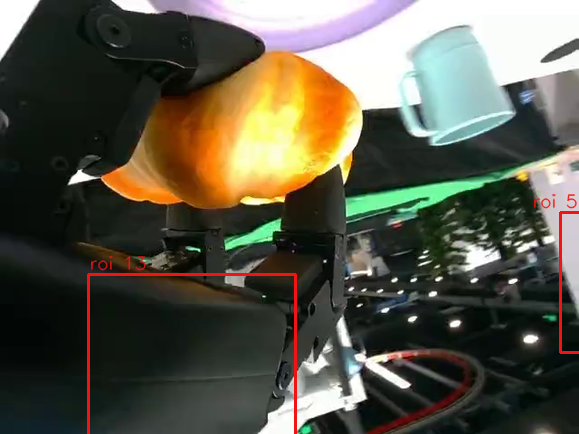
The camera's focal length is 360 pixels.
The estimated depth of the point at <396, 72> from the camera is 0.4 metres.
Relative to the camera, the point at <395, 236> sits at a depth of 3.5 metres.
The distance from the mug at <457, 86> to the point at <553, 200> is 2.5 metres.
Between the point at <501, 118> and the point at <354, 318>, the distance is 4.5 metres.
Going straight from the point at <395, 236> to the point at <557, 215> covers 1.4 metres.
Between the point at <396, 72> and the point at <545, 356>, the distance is 4.2 metres.
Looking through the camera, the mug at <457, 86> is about 0.3 metres away.
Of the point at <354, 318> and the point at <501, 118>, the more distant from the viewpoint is the point at <354, 318>.
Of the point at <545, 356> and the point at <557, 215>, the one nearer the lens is the point at <557, 215>.
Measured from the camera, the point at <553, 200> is 2.3 metres away.
